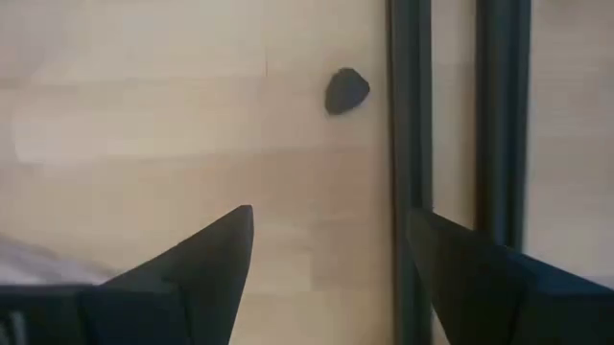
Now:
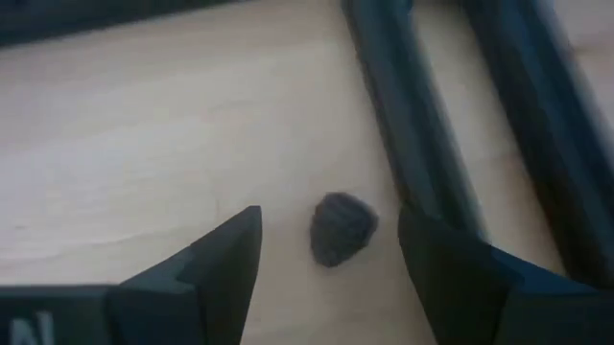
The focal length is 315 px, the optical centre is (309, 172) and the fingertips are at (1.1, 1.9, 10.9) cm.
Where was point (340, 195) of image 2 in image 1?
[349, 70]
